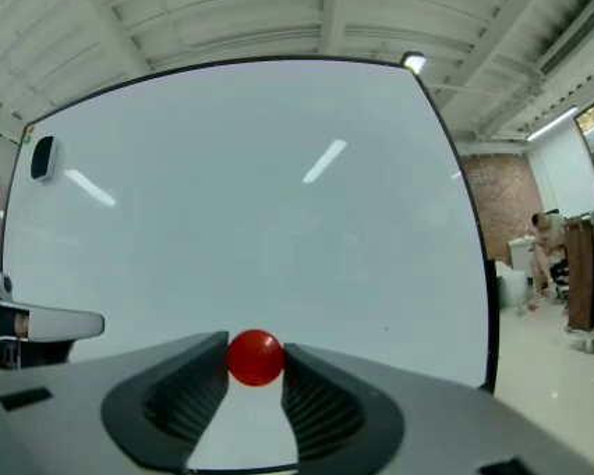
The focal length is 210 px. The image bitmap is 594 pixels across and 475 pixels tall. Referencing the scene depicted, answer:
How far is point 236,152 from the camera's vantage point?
37.1 centimetres

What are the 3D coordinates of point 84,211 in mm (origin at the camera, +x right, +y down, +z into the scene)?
(-423, -51, 293)

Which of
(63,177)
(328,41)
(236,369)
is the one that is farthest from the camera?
(328,41)

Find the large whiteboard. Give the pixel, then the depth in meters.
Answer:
[257, 222], 0.358 meters

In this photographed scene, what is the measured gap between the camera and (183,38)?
3.480ft

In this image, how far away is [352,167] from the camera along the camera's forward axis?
411 mm

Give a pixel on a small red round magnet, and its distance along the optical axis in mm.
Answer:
[255,358], 100 mm

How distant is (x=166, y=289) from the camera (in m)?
0.309

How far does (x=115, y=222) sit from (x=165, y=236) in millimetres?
114

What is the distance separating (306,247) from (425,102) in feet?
1.776

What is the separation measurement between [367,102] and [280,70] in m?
0.222

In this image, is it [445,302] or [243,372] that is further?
[445,302]

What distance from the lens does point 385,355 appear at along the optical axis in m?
0.367

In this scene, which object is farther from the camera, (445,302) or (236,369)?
(445,302)

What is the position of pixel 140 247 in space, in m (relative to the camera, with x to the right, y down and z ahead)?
(-0.275, 0.020, 0.309)

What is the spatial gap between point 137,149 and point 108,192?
0.109 metres

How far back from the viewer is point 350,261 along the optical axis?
37.9 cm

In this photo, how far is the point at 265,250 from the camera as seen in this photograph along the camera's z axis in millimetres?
353

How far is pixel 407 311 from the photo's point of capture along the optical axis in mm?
388
